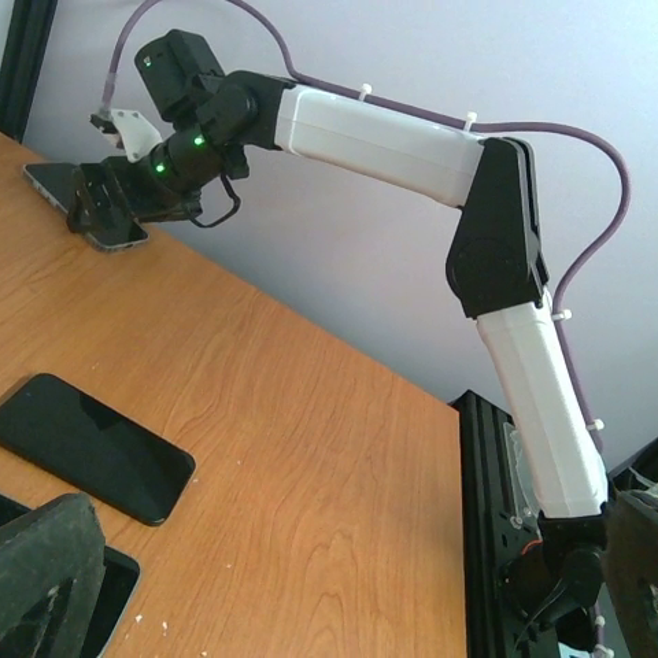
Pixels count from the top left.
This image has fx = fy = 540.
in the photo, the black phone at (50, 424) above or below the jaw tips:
above
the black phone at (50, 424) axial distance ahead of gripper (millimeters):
260
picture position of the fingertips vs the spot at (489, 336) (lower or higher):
lower
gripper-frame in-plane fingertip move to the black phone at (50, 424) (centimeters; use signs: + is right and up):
-22, -16
